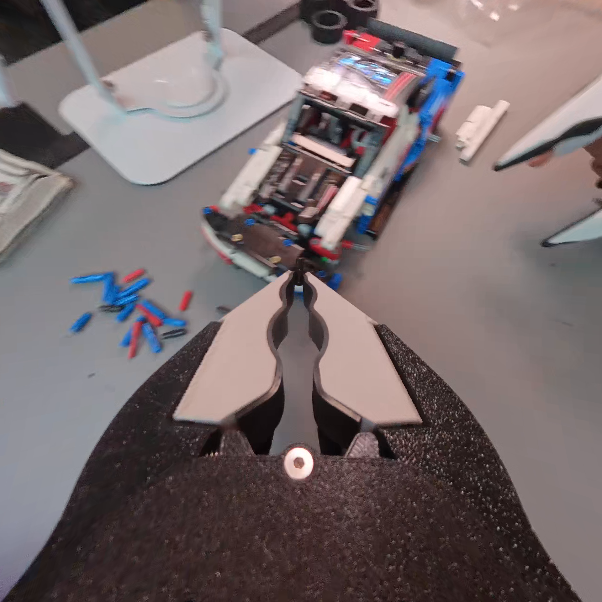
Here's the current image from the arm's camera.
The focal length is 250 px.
Determine whether the point at (529, 275) is located at a distance greater than 0.5 metres from the camera. True or false?
=> false
Does the camera see the brick-built race car at (329, 153) from a shorter distance than the point at (378, 399)? True or false?
=> false
Depth-wise, the point at (480, 76) or the point at (499, 568): which comes first?
=> The point at (499, 568) sits closer.
Which has the lower depth value, the point at (291, 36) or the point at (533, 333)?
=> The point at (533, 333), by the look of it.
